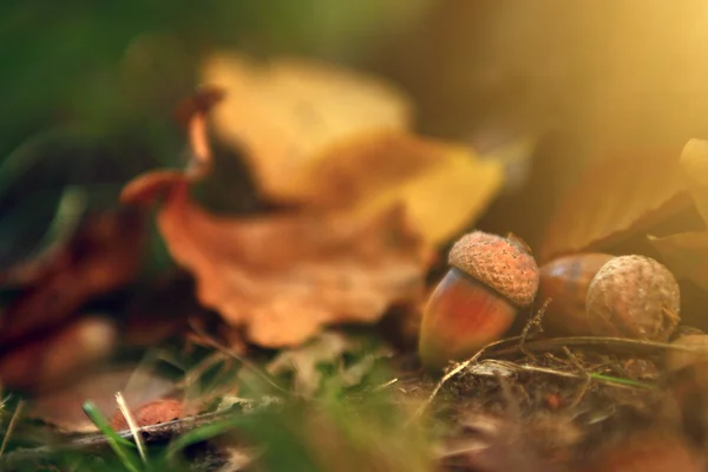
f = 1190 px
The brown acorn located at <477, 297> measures 1.3 cm across.
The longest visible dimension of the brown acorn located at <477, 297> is 2.5 cm.
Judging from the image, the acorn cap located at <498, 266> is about 1.5 cm long.
